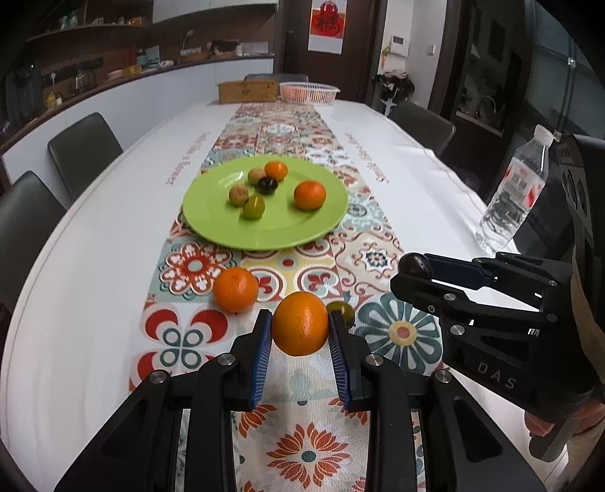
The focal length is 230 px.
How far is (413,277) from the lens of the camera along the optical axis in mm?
139

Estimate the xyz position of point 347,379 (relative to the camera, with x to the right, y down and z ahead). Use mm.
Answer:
(16, 40, 68)

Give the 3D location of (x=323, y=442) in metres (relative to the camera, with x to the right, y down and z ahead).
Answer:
(0.017, 0.136, 0.130)

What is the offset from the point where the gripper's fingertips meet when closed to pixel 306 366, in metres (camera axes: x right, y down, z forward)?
(0.005, 0.053, 0.041)

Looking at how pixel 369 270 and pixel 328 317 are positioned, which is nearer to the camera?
pixel 328 317

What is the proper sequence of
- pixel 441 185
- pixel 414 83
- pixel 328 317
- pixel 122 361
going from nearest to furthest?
1. pixel 328 317
2. pixel 122 361
3. pixel 441 185
4. pixel 414 83

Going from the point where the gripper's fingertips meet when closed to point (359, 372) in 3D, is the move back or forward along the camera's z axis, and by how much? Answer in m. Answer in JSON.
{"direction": "back", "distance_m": 0.061}

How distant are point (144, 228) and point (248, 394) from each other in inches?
11.58

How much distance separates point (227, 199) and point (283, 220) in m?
0.090

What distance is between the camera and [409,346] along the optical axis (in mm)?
185

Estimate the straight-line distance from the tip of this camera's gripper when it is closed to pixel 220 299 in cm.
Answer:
8.2

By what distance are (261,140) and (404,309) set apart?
0.456 m

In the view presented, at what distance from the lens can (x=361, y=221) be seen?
30.0 cm

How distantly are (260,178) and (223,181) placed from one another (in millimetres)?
60

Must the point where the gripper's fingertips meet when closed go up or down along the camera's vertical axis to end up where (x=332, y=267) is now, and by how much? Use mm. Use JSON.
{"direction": "up", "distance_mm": 24}

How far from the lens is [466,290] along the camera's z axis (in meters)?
0.233

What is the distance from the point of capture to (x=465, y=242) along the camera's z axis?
295 mm

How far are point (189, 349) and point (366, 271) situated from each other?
0.191 m

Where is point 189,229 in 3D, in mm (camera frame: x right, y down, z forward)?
(-139, -35, 267)

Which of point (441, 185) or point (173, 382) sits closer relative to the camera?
point (173, 382)

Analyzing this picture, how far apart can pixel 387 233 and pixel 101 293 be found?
363 millimetres

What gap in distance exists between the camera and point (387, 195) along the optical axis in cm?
35.4

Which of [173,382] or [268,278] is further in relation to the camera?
[268,278]

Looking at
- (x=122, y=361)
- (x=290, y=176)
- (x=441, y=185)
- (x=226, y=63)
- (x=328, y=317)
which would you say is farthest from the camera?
(x=226, y=63)

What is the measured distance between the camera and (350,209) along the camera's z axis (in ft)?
1.031

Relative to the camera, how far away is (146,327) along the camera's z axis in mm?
177

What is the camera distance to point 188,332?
0.181 meters
